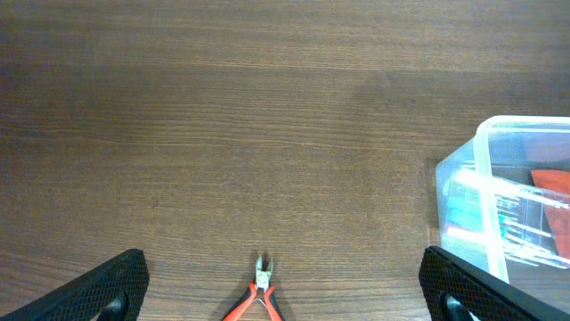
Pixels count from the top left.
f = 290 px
Estimate how far from the lens pixel (419, 168) is.
A. 122.9 cm
B. 62.8 cm
C. 16.4 cm
D. 32.1 cm
D.
Find the depth of pixel (262, 96).
A. 35.1 cm
B. 68.9 cm
A.
Under 50 cm from the camera, pixel (324, 226)?
A. No
B. Yes
B.
depth of pixel (312, 161)
A. 93.4 cm
B. 55.1 cm
C. 32.5 cm
C.
Give an estimate of the distance between pixel (262, 96) and pixel (324, 226).
A. 16.8 cm
B. 59.0 cm
C. 31.5 cm
D. 110.4 cm
A.
What's the distance from my viewpoint to pixel (372, 72)?
A. 80.9 cm
B. 53.9 cm
C. 23.9 cm
D. 35.9 cm
D.
Has pixel (256, 131) got more than 62 cm of space between it and the camera?
A. Yes
B. No
B.
is pixel (311, 155) further away than 21 cm from cam
A. No
B. Yes
B.
